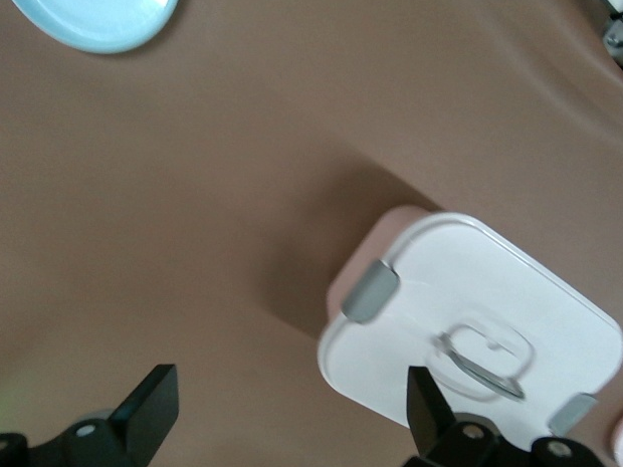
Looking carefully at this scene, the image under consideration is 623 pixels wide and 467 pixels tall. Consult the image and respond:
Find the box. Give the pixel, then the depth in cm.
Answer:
(474, 295), 39.9 cm

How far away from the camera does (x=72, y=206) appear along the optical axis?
484 mm

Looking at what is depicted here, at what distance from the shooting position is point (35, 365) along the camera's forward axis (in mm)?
547

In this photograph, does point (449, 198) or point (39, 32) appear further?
point (449, 198)

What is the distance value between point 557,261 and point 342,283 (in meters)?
0.337

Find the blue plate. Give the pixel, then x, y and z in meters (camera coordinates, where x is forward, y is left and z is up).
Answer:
(102,14), at (0.420, 0.223, 0.234)

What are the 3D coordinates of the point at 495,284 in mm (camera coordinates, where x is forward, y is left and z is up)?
(397, -190, -53)

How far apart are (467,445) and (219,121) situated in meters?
0.442

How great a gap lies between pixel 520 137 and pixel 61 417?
76.5 centimetres

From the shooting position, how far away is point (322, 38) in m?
0.450

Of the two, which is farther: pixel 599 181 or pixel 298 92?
pixel 599 181

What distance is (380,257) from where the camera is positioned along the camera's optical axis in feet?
1.269

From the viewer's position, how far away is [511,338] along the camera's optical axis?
42.2 centimetres

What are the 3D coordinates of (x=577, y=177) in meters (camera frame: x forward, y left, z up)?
(0.532, -0.369, 0.078)

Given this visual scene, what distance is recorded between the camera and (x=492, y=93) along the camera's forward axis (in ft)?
1.596

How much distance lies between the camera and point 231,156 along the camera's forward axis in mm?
482

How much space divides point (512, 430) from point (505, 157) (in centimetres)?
34.5

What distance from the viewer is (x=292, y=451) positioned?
639mm

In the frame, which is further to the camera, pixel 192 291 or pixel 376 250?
pixel 192 291
